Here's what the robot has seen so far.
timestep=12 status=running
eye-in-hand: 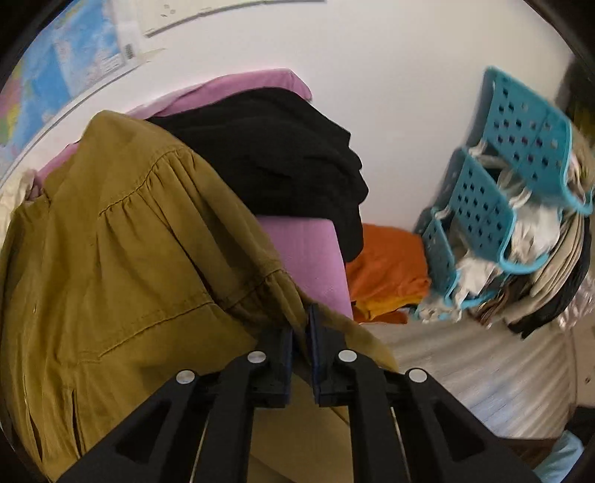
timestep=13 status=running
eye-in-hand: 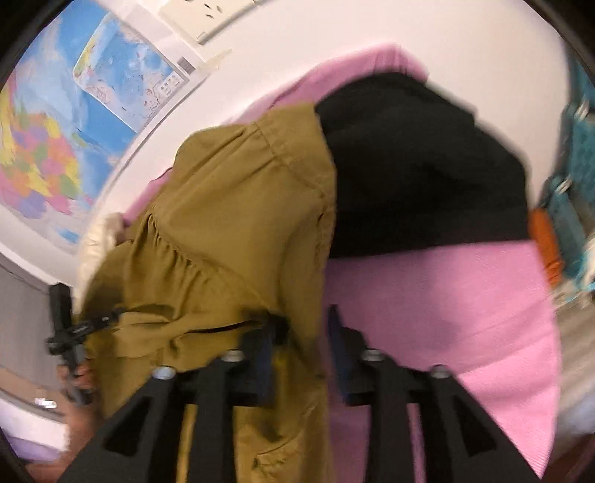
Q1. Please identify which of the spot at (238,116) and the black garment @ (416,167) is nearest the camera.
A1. the black garment @ (416,167)

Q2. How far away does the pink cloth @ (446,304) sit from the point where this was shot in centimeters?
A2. 11.5 cm

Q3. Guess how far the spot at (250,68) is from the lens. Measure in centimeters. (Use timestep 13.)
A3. 23.9 cm

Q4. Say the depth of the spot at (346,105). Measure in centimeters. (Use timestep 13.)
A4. 19.3 cm

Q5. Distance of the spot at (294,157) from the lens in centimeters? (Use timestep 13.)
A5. 11.6 cm

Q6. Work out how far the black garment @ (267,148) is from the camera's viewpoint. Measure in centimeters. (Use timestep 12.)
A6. 18.3 cm

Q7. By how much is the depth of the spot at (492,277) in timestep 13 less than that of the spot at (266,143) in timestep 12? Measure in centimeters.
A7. 8.0 cm

